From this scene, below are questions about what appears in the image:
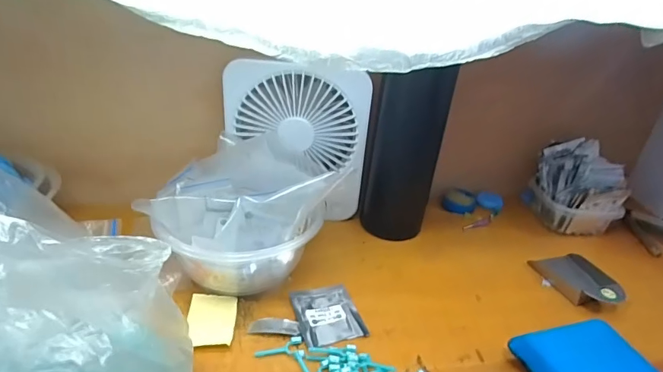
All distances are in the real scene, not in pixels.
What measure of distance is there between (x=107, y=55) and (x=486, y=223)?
0.41m

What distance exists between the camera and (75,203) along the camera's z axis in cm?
42.0

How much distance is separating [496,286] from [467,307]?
0.04 metres

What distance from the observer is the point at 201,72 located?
41.6 cm

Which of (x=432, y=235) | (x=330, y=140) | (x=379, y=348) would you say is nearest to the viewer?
(x=379, y=348)

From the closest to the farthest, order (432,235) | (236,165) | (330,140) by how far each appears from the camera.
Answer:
(236,165), (330,140), (432,235)

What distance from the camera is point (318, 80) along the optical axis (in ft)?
1.24

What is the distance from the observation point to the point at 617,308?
37.3 centimetres

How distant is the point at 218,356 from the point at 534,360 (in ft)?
0.70

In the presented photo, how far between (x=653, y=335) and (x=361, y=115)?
11.78 inches

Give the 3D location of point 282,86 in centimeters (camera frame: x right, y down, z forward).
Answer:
(-4.3, -8.7, 38.0)

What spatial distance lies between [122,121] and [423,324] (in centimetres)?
33.3

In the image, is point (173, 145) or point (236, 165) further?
point (173, 145)

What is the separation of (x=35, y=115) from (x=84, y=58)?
68mm

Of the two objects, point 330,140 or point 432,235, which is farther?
point 432,235

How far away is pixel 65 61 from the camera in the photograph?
39.5cm

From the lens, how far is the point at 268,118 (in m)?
0.40

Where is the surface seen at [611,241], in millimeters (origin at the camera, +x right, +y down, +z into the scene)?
(296, 58, 462)

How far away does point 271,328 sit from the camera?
328 mm

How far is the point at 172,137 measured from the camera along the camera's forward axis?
1.413 ft

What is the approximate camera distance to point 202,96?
42.2 cm

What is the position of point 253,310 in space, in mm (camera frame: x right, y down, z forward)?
(-61, 98, 343)

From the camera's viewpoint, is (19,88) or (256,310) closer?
(256,310)
